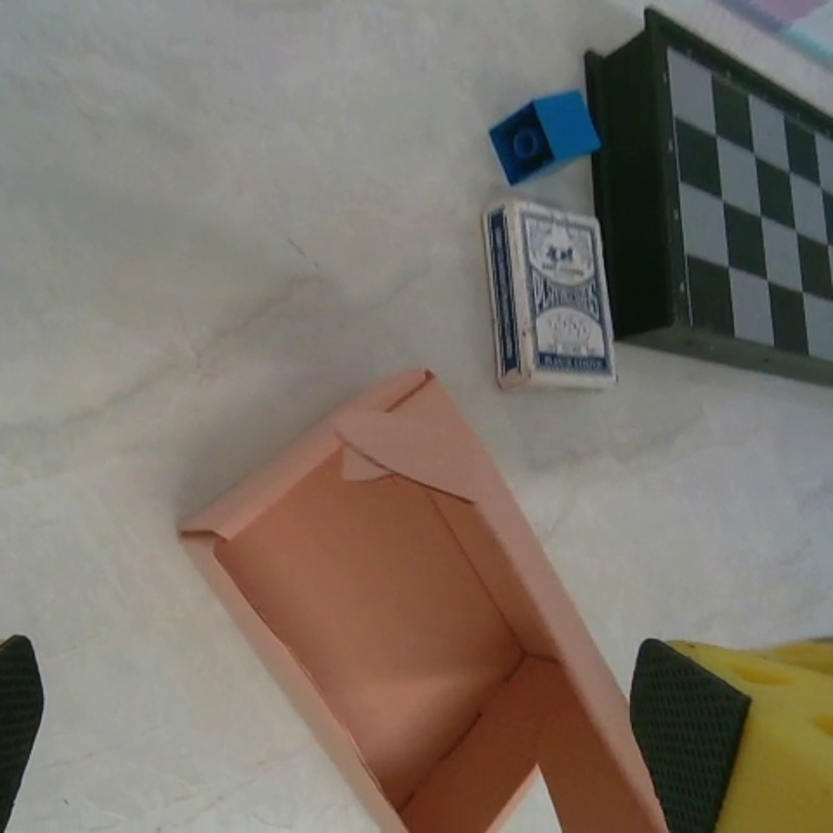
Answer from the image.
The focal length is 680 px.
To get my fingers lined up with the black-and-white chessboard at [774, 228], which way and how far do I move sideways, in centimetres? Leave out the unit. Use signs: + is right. 26.9
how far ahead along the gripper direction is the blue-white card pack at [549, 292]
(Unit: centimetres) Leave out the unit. 25.5
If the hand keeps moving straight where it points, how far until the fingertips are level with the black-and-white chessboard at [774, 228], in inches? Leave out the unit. 13.7
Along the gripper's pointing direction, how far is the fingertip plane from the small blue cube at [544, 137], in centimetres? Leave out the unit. 29.3
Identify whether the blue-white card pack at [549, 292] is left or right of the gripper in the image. right
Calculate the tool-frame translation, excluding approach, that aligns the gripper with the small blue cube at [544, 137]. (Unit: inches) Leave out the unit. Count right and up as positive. 4.1, 2.0
